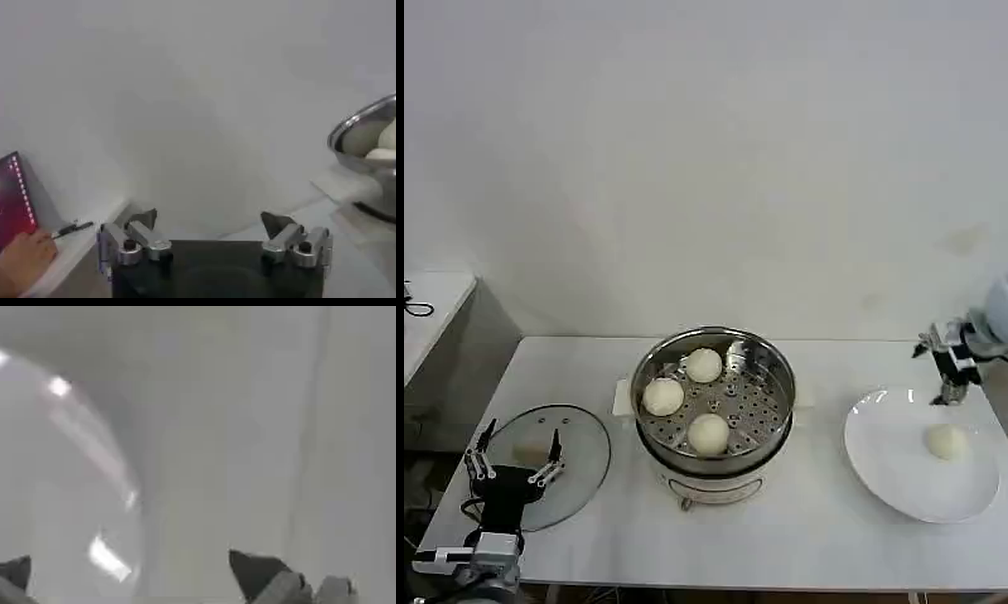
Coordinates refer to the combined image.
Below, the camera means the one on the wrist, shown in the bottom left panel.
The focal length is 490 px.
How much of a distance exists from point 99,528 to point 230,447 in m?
0.150

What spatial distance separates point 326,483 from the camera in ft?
1.671

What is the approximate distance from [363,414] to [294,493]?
10.5cm

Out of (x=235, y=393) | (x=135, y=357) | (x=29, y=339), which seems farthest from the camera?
(x=235, y=393)

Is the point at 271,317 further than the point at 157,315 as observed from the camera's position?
Yes

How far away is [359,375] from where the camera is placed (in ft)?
1.607

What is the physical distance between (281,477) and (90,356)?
233 mm

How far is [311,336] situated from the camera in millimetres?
520

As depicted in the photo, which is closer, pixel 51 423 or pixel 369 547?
pixel 51 423

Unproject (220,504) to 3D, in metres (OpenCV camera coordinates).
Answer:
(0.019, 0.047, 0.480)

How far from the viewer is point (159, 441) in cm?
44.0

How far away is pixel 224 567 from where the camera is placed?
488 mm

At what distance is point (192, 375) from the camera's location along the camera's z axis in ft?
1.485

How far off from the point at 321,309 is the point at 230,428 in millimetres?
162

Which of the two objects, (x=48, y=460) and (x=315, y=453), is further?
(x=315, y=453)

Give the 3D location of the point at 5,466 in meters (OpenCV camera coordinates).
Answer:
(-0.152, 0.010, 0.367)

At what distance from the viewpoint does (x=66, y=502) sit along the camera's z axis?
15.58 inches

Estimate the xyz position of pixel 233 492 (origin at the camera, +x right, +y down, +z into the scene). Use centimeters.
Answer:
(3.2, 3.6, 48.7)

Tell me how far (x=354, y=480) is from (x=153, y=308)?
0.790ft

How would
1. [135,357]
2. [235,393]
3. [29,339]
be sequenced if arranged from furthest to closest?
1. [235,393]
2. [135,357]
3. [29,339]

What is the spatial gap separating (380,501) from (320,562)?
0.291ft

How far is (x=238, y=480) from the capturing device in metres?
0.489

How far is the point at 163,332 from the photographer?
43.4 cm
